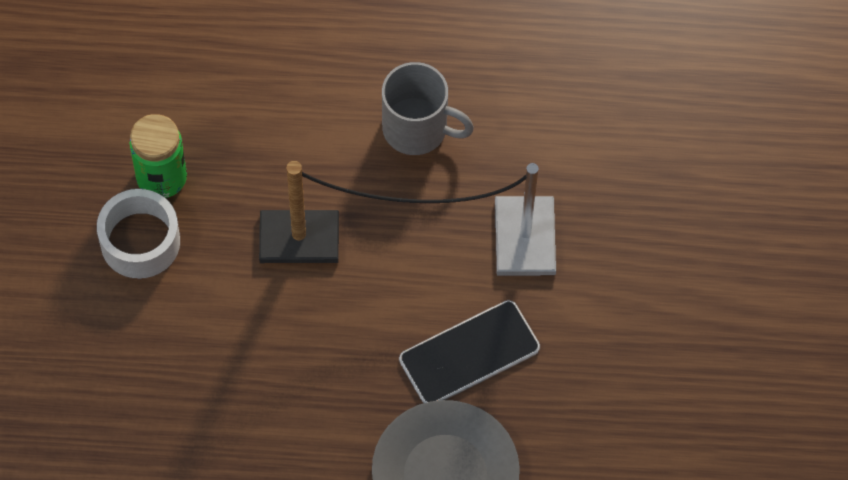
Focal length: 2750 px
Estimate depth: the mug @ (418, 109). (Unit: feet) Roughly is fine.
Roughly 11 ft from the viewpoint.
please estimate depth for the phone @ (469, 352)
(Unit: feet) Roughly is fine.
It's roughly 11 ft from the lens.
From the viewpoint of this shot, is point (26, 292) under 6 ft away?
no
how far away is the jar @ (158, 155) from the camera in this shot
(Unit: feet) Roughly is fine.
Roughly 11 ft from the viewpoint.
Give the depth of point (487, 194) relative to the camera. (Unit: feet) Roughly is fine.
Somewhere near 10 ft.
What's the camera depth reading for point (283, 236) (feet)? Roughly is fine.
Around 11 ft.
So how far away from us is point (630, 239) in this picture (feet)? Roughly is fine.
Depth: 11 ft.
